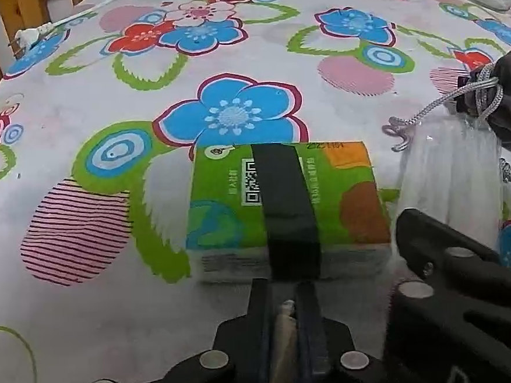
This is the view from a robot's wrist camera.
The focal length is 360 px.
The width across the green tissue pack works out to 71 millimeters.
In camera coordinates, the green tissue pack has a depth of 127 millimeters.
